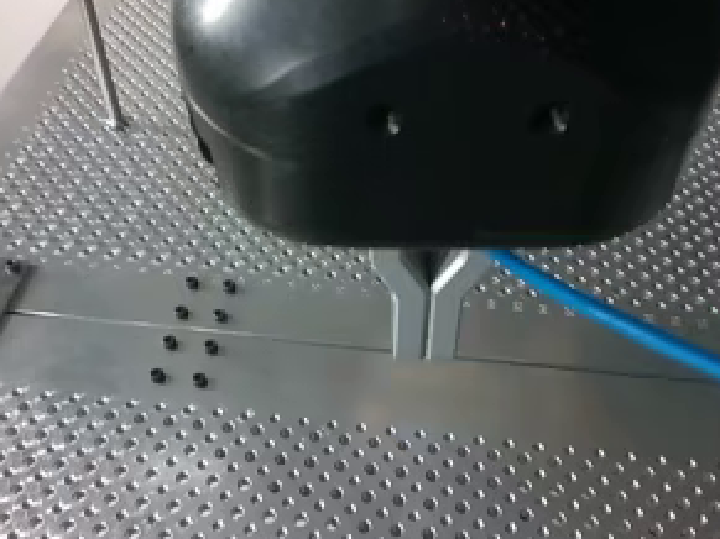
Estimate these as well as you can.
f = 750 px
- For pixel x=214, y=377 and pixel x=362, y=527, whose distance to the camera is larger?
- Pixel x=214, y=377
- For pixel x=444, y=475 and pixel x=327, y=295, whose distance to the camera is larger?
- Pixel x=327, y=295
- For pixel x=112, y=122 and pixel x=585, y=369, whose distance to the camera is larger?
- Pixel x=112, y=122
